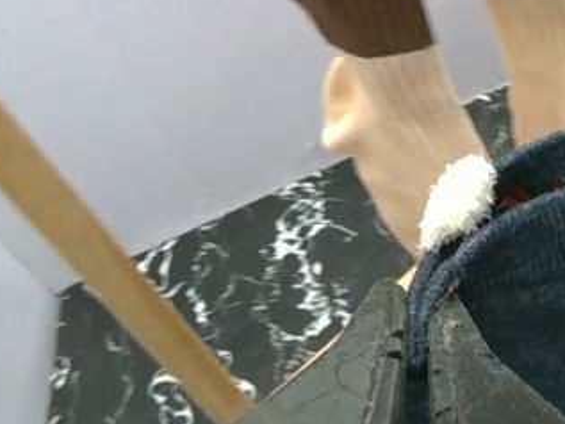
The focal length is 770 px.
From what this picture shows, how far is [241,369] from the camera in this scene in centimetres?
65.1

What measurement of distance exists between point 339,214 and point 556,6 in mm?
409

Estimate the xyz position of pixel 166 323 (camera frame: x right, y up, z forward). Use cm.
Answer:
(-4.1, -4.2, 30.1)

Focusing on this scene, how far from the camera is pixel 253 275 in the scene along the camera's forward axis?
73.2 centimetres

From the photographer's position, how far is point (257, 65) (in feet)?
2.444

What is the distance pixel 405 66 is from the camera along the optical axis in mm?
292

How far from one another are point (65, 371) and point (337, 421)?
2.338ft

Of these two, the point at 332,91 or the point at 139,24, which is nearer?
the point at 332,91

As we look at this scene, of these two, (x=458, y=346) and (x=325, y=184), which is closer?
(x=458, y=346)

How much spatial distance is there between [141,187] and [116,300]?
0.527m

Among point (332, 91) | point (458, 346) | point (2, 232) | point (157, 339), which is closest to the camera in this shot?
point (458, 346)

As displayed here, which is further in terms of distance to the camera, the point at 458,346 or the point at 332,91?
the point at 332,91

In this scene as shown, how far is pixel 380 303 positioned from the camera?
12.8cm

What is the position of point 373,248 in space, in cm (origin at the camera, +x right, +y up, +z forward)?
(8.2, -3.2, 68.5)

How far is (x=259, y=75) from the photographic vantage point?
0.751 meters

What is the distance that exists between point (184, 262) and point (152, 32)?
0.733 feet

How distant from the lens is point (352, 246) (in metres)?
0.697

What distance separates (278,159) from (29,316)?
0.288 metres

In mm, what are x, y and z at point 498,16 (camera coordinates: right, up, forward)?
(108, 98, 373)

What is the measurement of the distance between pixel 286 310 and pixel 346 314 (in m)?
0.061

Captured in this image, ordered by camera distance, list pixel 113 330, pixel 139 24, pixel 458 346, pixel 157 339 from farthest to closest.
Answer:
pixel 113 330
pixel 139 24
pixel 157 339
pixel 458 346

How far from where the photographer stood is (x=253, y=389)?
0.630 m

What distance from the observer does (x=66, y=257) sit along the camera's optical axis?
27.0cm
